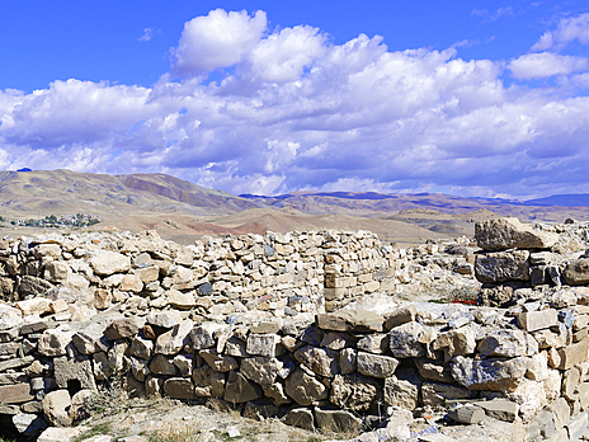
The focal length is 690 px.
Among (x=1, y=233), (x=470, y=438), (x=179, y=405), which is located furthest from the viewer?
(x=1, y=233)

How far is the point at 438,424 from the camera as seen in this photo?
235 inches

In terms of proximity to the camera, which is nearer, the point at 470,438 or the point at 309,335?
the point at 470,438

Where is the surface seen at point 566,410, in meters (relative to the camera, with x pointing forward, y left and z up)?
(7.30, -2.79, -1.98)

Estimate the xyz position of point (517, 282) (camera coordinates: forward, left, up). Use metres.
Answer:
(8.85, -2.73, -0.79)

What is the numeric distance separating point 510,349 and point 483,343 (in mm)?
258

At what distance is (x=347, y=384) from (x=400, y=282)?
13.0 m

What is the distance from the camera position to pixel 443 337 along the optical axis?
651 cm

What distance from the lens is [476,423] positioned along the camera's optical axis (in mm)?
5934

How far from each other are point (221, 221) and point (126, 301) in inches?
1757

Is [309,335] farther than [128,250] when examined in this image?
No

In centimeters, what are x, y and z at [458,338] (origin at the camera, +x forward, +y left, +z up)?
(647, -150, -110)

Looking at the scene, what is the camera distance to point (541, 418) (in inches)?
265

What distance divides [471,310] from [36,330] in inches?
211

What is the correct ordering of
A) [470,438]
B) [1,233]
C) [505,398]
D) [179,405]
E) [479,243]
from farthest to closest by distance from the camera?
[1,233], [479,243], [179,405], [505,398], [470,438]

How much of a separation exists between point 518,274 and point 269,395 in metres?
3.64

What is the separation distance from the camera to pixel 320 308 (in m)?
15.4

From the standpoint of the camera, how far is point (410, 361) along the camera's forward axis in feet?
22.0

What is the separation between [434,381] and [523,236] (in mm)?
3069

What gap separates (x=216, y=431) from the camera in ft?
22.1

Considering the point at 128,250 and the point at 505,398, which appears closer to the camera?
the point at 505,398

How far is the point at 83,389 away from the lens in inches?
320

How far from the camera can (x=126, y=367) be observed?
315 inches
